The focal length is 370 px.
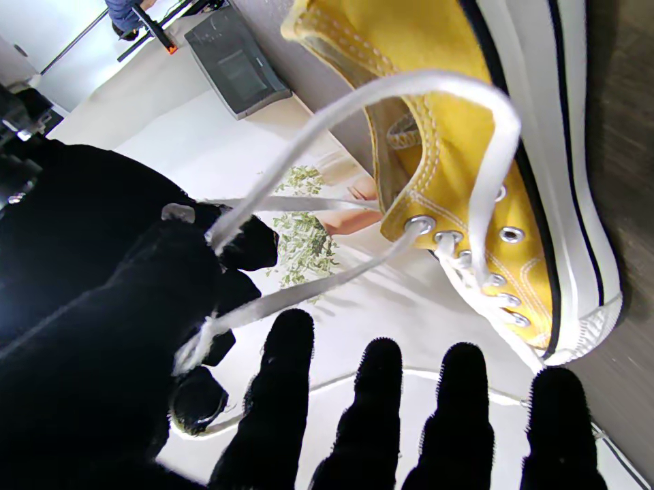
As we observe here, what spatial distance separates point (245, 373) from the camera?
1.628 feet

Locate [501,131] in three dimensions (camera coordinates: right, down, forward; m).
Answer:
(0.044, -0.029, 0.093)

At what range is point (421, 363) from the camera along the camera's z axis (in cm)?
45.1

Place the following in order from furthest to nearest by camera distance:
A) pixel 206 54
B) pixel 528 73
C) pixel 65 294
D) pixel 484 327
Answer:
pixel 206 54
pixel 484 327
pixel 65 294
pixel 528 73

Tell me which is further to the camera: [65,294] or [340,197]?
[340,197]

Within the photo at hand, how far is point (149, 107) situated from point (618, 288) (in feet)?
2.884

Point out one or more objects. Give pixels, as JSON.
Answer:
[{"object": "top eyelet", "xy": [420, 224]}]

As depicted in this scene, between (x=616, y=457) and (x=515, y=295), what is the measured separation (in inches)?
13.46

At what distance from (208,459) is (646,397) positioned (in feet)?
1.479

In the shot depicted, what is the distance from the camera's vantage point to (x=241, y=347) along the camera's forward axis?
1.685ft

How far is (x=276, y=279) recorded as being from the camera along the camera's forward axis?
0.542 metres

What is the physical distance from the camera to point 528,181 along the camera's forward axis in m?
0.109

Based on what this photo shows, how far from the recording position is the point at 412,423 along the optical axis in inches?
16.62

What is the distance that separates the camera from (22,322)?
135mm

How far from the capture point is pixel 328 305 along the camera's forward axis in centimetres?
51.1

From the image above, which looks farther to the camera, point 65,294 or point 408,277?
point 408,277

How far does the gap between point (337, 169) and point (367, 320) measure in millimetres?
280

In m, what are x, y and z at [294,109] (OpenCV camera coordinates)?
(-0.061, -0.262, 0.741)
